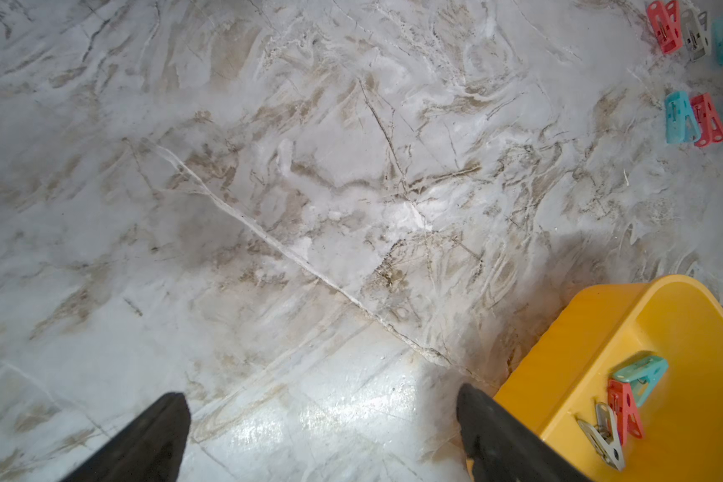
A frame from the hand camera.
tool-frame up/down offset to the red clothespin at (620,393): Down: 148 mm.
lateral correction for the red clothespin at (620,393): Right.
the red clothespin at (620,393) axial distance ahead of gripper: 117 mm.
